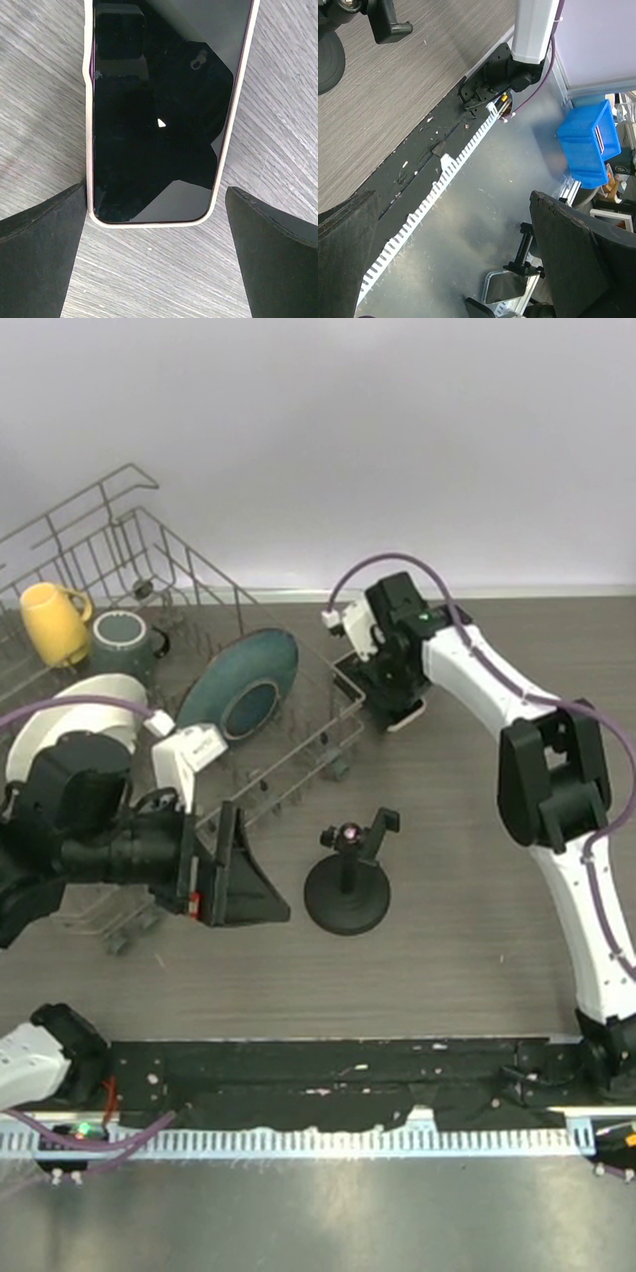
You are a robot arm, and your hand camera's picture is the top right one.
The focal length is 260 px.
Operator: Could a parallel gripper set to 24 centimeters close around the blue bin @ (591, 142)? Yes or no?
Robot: Yes.
